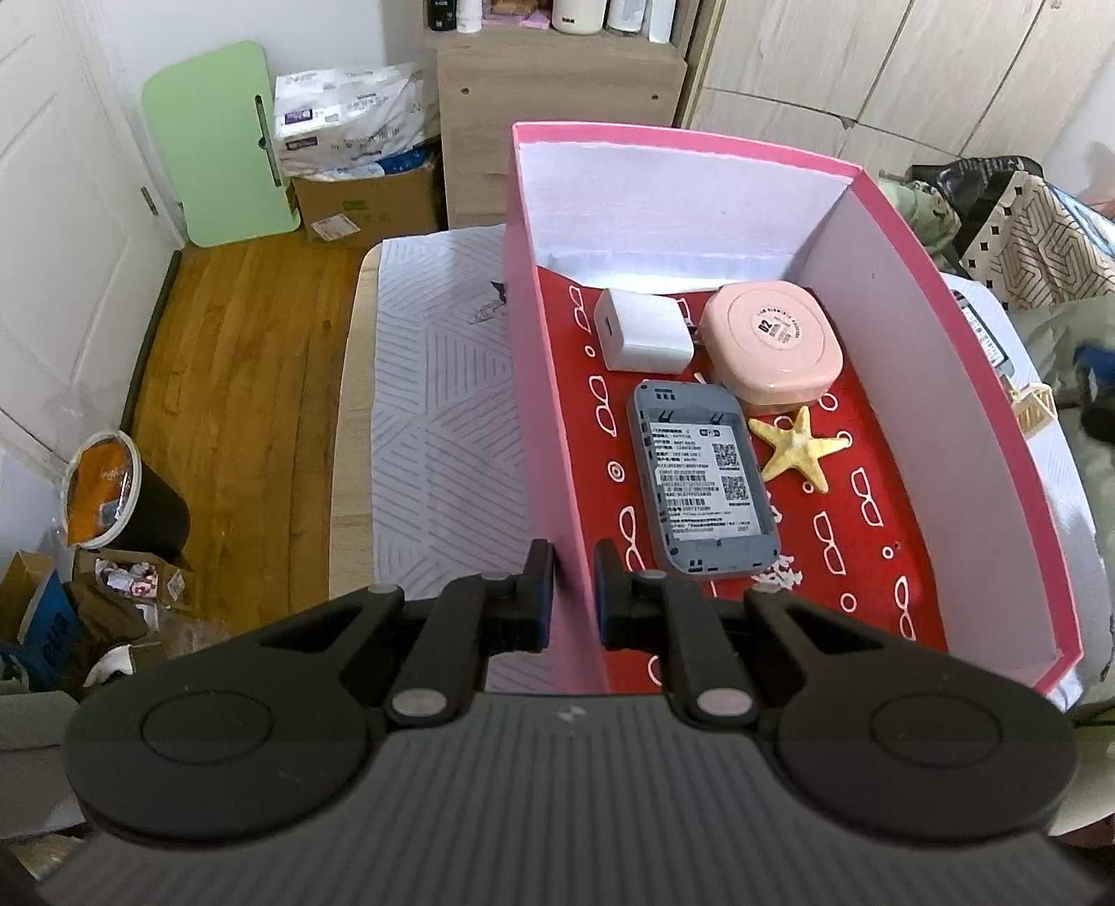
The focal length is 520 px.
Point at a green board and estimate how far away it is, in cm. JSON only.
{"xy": [203, 108], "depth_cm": 88.9}
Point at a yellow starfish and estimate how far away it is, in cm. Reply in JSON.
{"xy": [799, 451], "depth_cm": 24.9}
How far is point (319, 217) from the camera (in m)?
1.136
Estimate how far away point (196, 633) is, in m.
0.761
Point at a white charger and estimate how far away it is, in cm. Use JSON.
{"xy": [644, 332], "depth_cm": 25.7}
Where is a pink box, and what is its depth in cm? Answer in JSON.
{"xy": [644, 209], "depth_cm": 26.9}
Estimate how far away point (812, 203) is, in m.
0.273
